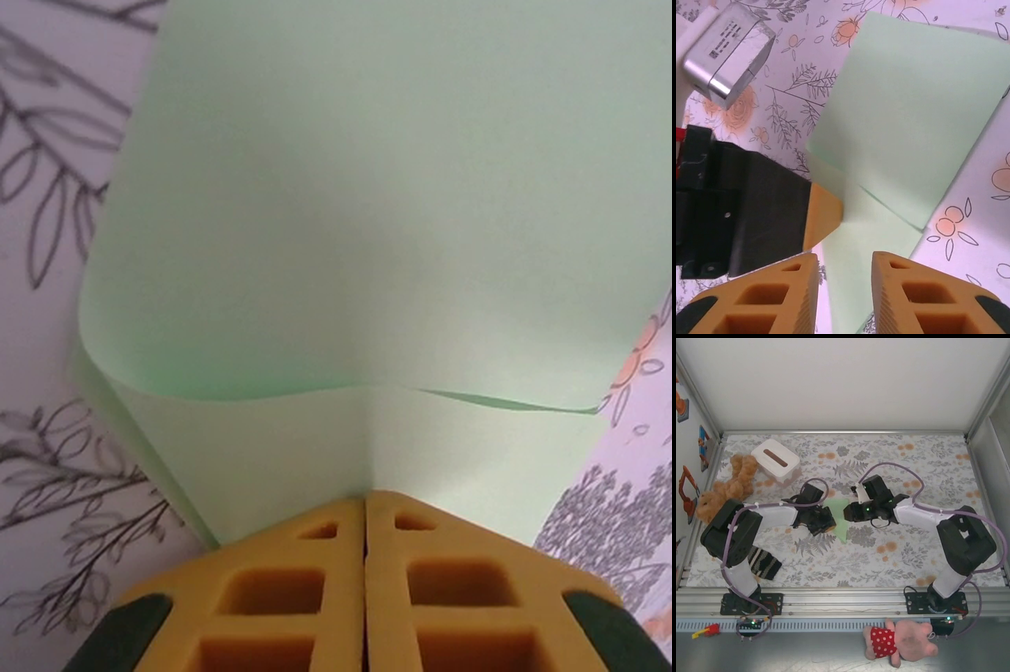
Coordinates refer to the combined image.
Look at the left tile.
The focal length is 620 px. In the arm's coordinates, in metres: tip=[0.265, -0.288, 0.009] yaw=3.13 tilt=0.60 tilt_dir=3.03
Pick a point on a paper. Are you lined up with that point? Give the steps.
Paper: pixel (485, 153)
Going straight down, the gripper lands at: (358, 518)
Error right in the picture ~ 0.020 m
Error up in the picture ~ 0.053 m
Picture right, in the arm's axes = (cos(yaw), sin(yaw)) = (cos(3.13), sin(3.13)) = (-1.000, 0.012)
Picture up, in the arm's axes = (-sin(yaw), cos(yaw)) = (-0.012, -1.000)
Move = error right * picture right + error up * picture up = 0.020 * (-1.000, 0.012) + 0.053 * (-0.012, -1.000) = (-0.021, -0.053) m
Goal = tip + move = (0.265, -0.288) + (-0.021, -0.053) = (0.244, -0.341) m
Length of the move = sqrt((-0.021)**2 + (-0.053)**2) = 0.057 m
Lined up (within 0.02 m)? 0.057 >= 0.02, so no
